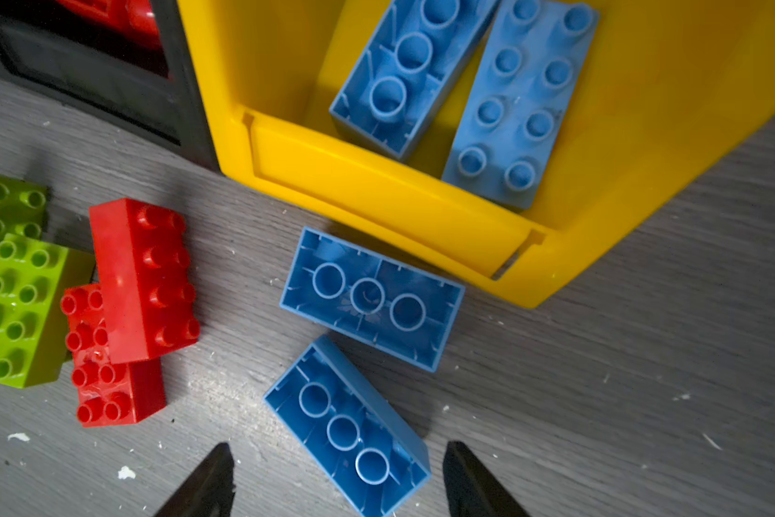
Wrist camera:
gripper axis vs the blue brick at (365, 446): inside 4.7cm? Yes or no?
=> Yes.
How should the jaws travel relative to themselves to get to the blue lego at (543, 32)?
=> I'd say 6.8cm to the right, 10.8cm up and 6.4cm forward.
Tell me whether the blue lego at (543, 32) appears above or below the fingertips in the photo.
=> In the photo, the blue lego at (543, 32) is above the fingertips.
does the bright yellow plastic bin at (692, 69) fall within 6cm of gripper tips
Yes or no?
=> No.
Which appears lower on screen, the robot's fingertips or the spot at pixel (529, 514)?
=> In the camera image, the spot at pixel (529, 514) appears lower than the robot's fingertips.
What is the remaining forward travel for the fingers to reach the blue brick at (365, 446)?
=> 1.9cm or so.
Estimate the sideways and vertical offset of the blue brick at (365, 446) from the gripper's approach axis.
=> The sideways and vertical offset from the gripper's axis to the blue brick at (365, 446) is 1.0cm to the right and 2.1cm down.
